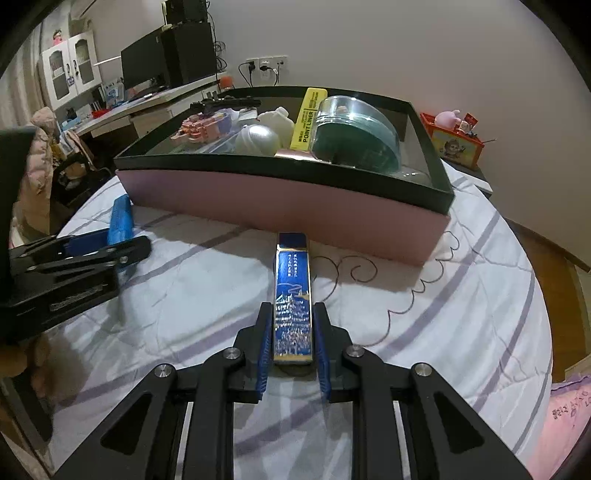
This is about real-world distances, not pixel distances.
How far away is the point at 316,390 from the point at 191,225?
14.6cm

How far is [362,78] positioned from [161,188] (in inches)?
46.20

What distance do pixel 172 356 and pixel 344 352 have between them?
3.63 inches

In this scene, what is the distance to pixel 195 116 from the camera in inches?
7.12

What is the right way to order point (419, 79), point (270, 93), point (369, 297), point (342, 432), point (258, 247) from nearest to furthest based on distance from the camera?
point (342, 432) → point (369, 297) → point (258, 247) → point (270, 93) → point (419, 79)

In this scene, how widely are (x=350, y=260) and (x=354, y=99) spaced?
11.2 cm

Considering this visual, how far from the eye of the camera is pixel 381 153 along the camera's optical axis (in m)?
0.128

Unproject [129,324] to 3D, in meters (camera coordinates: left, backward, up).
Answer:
(0.103, -0.114, -0.046)

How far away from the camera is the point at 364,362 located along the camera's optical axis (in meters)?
0.069

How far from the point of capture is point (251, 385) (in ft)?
0.215

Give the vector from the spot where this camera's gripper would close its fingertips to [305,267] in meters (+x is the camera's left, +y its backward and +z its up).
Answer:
(-0.007, 0.005, 0.029)

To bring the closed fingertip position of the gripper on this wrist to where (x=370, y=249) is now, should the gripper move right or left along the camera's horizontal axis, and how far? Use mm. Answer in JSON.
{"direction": "right", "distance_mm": 49}

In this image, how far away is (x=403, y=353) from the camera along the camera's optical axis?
0.099 m

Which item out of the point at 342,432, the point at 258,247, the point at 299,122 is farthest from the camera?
the point at 299,122

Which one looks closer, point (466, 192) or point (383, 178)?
point (383, 178)

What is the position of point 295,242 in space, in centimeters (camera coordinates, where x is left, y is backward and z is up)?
(-0.3, -13.6, 0.6)

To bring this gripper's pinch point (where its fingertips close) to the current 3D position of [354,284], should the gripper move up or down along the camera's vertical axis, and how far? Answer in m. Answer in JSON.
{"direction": "up", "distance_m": 0.018}

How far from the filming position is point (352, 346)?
0.256ft

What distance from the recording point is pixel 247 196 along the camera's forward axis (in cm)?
14.0

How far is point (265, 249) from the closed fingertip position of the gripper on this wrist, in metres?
0.047

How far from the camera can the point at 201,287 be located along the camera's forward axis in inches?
5.21

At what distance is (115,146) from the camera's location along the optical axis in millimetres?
1474

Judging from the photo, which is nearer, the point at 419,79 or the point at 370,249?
the point at 370,249

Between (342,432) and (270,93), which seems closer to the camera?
(342,432)

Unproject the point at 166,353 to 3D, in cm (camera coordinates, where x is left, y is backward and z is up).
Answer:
(7.0, -10.5, -5.6)

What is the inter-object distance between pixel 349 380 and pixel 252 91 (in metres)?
0.366
